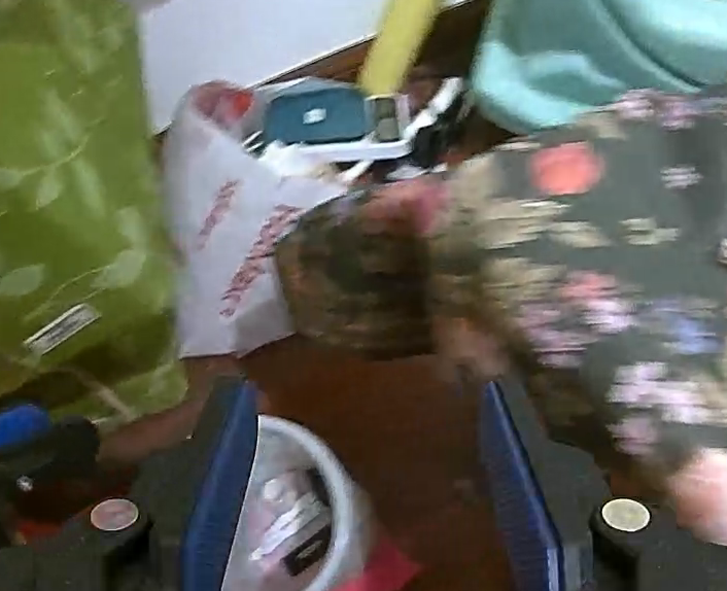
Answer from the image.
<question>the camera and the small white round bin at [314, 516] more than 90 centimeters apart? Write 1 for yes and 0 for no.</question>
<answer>0</answer>
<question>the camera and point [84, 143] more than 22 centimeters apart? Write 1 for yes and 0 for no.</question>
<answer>1</answer>
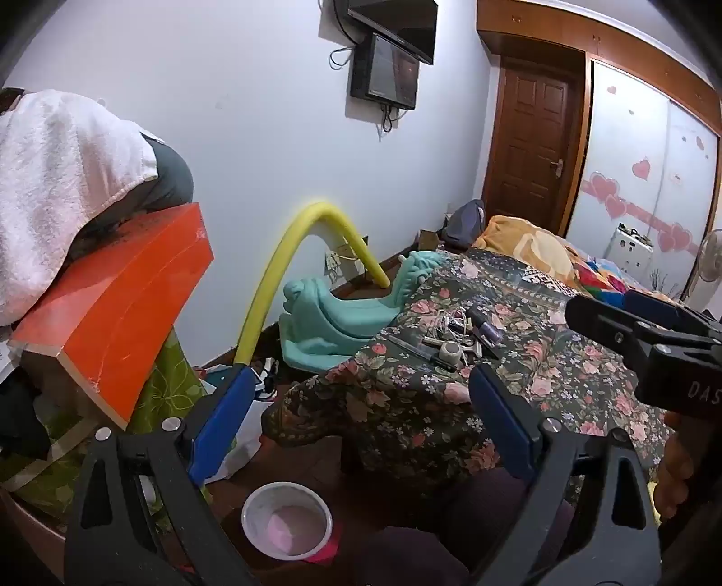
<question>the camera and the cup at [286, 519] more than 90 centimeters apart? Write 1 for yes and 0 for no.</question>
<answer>0</answer>
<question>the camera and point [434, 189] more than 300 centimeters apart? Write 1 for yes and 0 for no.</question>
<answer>0</answer>
